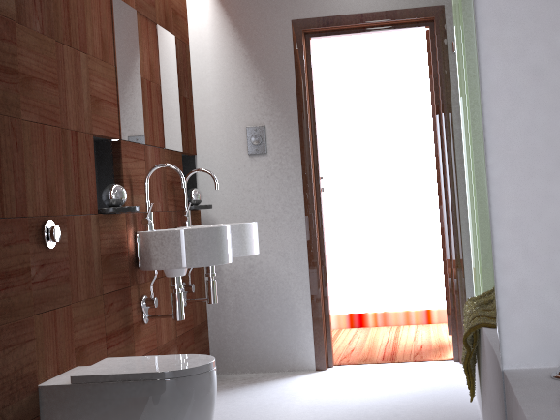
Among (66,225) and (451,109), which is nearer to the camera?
(451,109)

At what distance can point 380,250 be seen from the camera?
7.61ft

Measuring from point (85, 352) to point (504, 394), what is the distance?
1162mm

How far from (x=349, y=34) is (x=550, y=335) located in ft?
3.19

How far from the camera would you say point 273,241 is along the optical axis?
93.1 inches

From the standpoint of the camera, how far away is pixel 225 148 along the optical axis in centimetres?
239

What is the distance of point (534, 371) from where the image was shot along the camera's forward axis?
2.24 m

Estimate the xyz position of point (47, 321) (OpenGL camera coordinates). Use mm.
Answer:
(-659, -317, -2476)

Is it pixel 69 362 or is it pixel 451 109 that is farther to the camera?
pixel 69 362

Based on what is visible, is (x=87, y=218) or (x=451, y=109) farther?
(x=87, y=218)

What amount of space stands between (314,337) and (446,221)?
48 centimetres

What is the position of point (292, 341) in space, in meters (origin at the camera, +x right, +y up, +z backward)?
(0.03, -0.36, -2.36)

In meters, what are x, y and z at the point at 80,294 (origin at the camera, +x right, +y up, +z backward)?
(-0.56, -0.24, -2.46)

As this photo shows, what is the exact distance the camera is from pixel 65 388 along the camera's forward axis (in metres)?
2.47

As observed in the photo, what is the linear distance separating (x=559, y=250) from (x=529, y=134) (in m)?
0.32

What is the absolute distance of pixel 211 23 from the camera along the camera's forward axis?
2.39 metres

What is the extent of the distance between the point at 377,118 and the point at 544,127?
45 cm

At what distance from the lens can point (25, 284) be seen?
2.49 m

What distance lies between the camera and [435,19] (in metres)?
2.29

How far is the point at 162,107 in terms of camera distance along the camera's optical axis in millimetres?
2414

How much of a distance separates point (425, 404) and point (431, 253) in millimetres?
405
